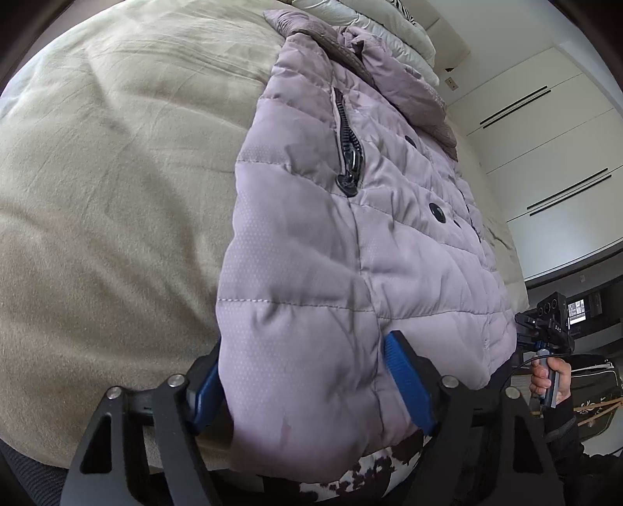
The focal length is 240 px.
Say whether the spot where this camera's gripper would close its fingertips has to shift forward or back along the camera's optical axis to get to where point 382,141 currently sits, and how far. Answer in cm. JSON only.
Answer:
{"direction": "forward", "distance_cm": 7.1}

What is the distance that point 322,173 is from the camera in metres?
0.132

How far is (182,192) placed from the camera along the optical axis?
0.103 m

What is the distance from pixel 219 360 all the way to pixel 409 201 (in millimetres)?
179

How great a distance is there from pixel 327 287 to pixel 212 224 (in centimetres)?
6.4

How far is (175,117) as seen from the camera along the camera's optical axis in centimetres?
10.7

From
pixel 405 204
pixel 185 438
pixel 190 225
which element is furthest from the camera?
pixel 405 204

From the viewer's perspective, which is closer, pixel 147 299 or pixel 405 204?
pixel 147 299

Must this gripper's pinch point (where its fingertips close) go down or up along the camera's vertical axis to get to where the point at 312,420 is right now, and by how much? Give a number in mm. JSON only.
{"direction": "down", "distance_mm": 18}

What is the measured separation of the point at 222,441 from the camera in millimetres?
79

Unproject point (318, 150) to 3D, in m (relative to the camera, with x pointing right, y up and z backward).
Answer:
(0.004, 0.073, -0.135)

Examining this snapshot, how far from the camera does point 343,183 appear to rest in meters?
0.143

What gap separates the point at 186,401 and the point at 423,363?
0.295ft

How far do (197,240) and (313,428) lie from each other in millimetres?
94

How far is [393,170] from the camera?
7.19 inches

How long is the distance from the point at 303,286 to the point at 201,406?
58 millimetres

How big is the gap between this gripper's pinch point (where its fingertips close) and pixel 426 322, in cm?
7.1

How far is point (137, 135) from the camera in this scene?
0.092 meters

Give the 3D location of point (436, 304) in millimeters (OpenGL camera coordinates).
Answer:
(83, -25, -142)

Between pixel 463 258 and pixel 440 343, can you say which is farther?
pixel 463 258

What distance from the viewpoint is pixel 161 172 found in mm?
98

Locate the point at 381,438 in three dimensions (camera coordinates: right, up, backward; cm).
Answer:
(3.5, -8.7, -9.5)

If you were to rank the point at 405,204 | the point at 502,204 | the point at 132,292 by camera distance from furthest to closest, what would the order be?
the point at 502,204, the point at 405,204, the point at 132,292

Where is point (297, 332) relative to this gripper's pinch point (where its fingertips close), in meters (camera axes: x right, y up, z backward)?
(-0.005, 0.012, 0.049)

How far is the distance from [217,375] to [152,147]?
0.393 ft

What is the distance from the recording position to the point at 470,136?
1.665 m

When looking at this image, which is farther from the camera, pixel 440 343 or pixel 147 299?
pixel 440 343
